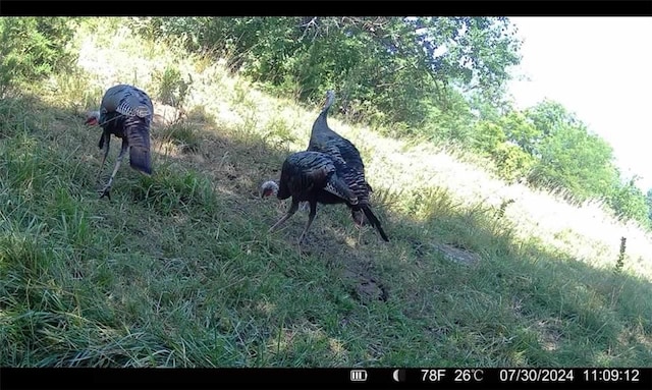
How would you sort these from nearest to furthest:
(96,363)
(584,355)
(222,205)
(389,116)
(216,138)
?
(96,363), (584,355), (222,205), (216,138), (389,116)

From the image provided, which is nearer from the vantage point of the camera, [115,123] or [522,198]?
[115,123]

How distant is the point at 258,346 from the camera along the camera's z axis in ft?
11.3

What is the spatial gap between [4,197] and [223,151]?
2.53 meters

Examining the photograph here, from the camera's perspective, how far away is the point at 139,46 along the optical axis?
8.23m

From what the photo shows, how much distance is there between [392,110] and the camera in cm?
1134

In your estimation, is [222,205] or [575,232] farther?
[575,232]

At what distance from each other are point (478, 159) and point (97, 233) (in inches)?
334

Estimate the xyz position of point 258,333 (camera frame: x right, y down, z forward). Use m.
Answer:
(-0.40, 0.82, 3.58)

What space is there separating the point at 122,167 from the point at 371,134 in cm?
482

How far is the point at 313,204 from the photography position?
4.86 metres

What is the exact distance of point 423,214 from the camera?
655 centimetres

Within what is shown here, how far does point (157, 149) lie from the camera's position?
5676 millimetres

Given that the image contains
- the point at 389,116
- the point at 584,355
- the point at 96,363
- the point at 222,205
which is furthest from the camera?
the point at 389,116

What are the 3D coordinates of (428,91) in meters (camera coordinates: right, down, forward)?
(2.20, -2.24, 12.98)

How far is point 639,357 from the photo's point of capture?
454 centimetres

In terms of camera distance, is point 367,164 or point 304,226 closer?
point 304,226

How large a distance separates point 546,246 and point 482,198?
4.52 feet

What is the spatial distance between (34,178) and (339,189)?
217 centimetres

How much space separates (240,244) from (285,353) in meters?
1.31

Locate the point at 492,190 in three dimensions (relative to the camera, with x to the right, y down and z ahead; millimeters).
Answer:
(2461, -60, 8914)

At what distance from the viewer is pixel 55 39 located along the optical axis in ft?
21.7

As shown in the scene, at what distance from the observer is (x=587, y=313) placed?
5027mm
